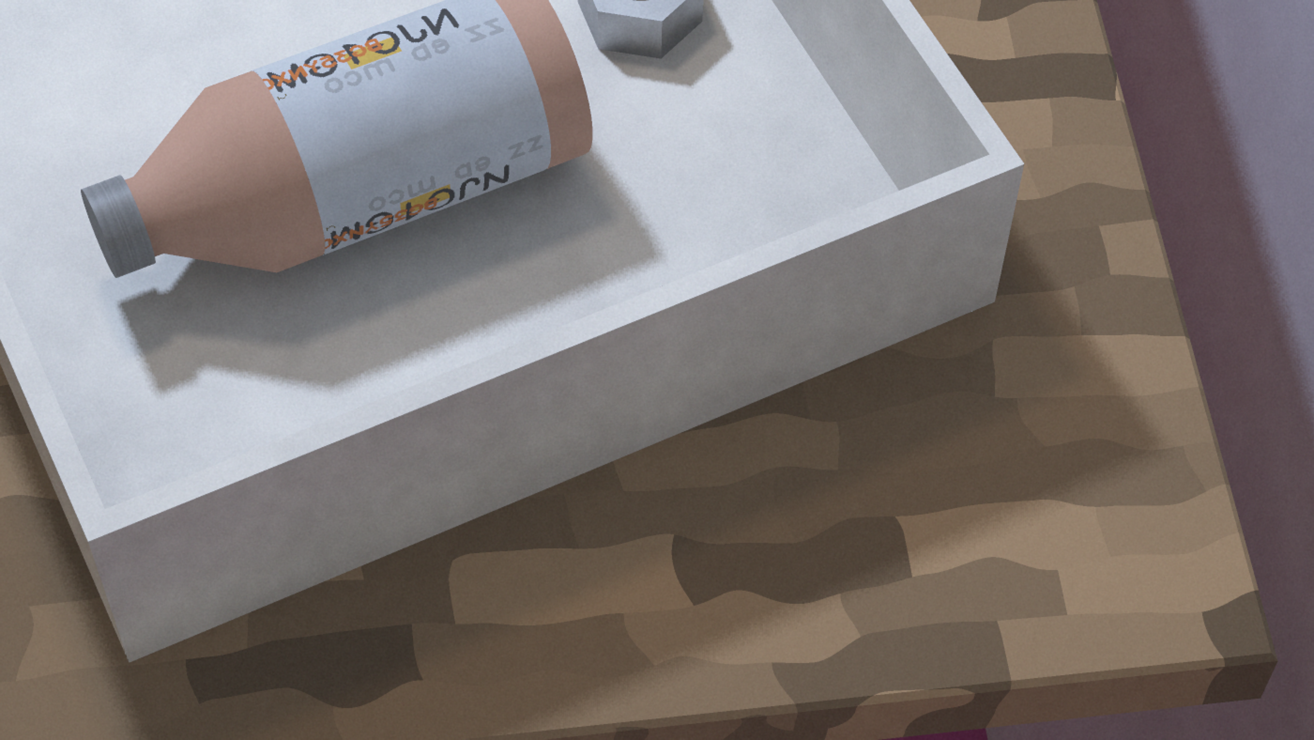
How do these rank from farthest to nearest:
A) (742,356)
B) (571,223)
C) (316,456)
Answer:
1. (571,223)
2. (742,356)
3. (316,456)

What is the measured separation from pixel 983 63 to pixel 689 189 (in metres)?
0.118

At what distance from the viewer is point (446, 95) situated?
2.783 ft

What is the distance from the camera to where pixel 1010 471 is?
0.848m

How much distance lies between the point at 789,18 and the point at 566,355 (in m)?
0.206

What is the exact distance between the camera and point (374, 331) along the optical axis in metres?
0.870

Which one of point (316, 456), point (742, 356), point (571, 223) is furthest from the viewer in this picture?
point (571, 223)

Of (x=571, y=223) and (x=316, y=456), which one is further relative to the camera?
(x=571, y=223)

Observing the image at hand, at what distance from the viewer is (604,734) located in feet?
2.629

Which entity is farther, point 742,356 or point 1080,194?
point 1080,194

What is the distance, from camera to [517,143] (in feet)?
2.827

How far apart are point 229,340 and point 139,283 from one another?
0.038 m

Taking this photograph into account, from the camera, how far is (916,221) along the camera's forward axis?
0.817 m

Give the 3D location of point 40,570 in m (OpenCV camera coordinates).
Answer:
(-0.188, 0.061, 0.825)

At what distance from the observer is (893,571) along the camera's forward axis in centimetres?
82.9

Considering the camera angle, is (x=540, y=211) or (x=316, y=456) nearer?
(x=316, y=456)

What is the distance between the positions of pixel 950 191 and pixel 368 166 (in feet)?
0.595

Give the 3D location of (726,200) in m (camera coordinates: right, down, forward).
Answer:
(0.023, -0.057, 0.900)

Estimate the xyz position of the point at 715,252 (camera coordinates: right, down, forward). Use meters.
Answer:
(0.019, -0.039, 0.888)

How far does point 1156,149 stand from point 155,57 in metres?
0.502

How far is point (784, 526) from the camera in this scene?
2.745 ft

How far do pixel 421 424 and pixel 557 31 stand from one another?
0.152 m

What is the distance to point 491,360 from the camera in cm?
77.9
